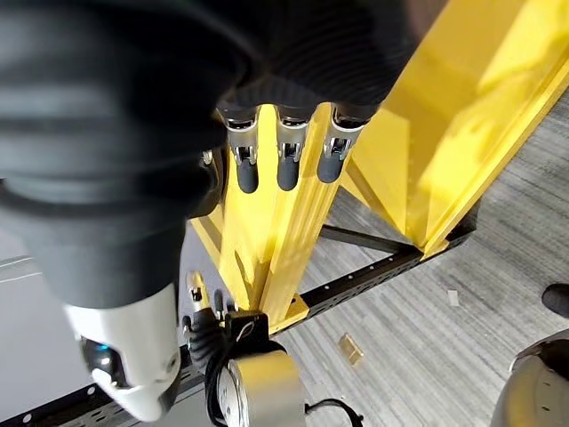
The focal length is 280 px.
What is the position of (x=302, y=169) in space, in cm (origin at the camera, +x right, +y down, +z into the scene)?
(2.4, -4.4, 21.5)

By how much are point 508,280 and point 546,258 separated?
0.09 metres

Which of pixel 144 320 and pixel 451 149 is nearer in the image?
pixel 144 320

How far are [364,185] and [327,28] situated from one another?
61.5cm

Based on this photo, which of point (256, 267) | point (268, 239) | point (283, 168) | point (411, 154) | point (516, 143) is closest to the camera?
point (283, 168)

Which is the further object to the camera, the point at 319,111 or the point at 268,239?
the point at 268,239

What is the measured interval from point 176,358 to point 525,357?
42.0 centimetres

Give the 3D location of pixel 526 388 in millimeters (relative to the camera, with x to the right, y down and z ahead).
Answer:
(246, 155, 266)

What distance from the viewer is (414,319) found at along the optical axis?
0.81m

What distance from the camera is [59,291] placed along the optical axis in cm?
6.3

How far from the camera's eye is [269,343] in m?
0.26

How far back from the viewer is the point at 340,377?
3.612 feet

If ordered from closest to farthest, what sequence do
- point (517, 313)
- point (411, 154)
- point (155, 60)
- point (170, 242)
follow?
point (155, 60)
point (170, 242)
point (411, 154)
point (517, 313)

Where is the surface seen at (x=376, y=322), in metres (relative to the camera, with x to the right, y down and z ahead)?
(0.345, 0.312, 0.921)

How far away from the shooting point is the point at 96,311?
6.6cm

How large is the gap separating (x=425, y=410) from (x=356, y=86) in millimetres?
1054

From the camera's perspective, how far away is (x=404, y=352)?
2.814ft

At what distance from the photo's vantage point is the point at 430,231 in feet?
1.82

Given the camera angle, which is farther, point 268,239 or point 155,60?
point 268,239

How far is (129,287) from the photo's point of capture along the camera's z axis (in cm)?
6.4

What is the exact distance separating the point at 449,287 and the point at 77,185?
2.793 ft

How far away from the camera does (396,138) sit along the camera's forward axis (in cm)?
55.7

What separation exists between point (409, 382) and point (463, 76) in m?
0.84
